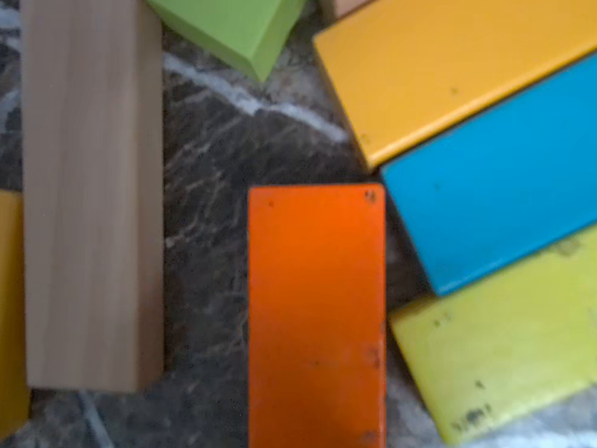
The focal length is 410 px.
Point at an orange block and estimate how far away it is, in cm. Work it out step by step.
Pixel: (313, 227)
Endpoints: (249, 408), (384, 408)
Span in the image = 384 - 249 = 135 px
Physical span: about 2.8 cm
Depth = focal length * physical span / span in the image = 410 * 2.8 / 135 = 8.5 cm
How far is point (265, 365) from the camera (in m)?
0.09
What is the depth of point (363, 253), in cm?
8.4
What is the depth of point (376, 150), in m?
0.09
